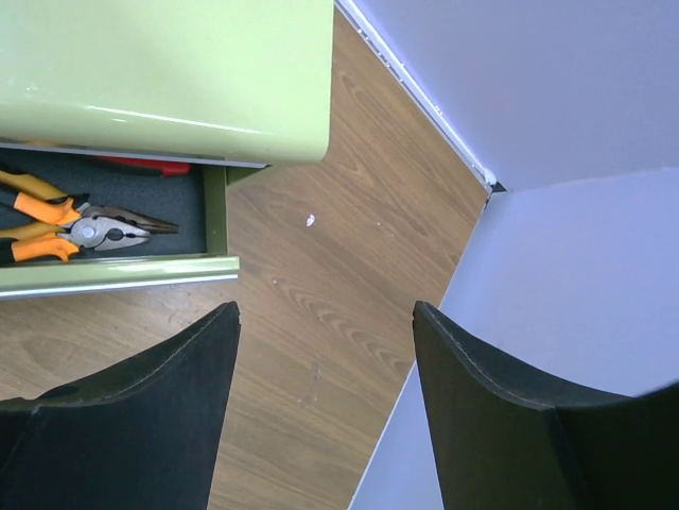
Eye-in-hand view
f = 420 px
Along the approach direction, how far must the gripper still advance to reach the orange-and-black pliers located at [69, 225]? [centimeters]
12.1 cm from the fingertips.
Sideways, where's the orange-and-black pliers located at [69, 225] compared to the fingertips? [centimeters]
Roughly 18.2 cm left for the orange-and-black pliers located at [69, 225].
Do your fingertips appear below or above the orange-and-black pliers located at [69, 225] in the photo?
The fingertips appear below the orange-and-black pliers located at [69, 225] in the photo.
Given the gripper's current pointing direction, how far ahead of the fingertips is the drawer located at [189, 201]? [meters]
Looks like 0.187 m.
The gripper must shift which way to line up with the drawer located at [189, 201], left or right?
Looks like left.
